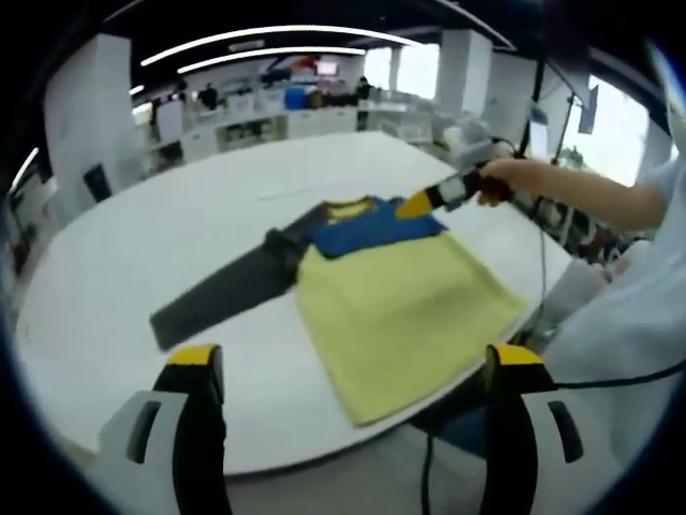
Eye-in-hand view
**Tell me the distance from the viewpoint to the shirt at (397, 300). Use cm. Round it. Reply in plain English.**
Seen from the camera, the shirt at (397, 300) lies at a depth of 35 cm.

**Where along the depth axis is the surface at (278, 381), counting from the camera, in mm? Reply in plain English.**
The depth of the surface at (278, 381) is 245 mm.

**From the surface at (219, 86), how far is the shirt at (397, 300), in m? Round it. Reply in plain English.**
Taking depth into account, the surface at (219, 86) and the shirt at (397, 300) are 6.58 m apart.

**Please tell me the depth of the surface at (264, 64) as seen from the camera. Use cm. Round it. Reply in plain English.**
The camera is separated from the surface at (264, 64) by 400 cm.

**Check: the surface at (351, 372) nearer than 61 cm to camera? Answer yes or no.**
yes

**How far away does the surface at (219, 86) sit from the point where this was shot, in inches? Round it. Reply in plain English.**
The z-distance from the camera to the surface at (219, 86) is 154 in.

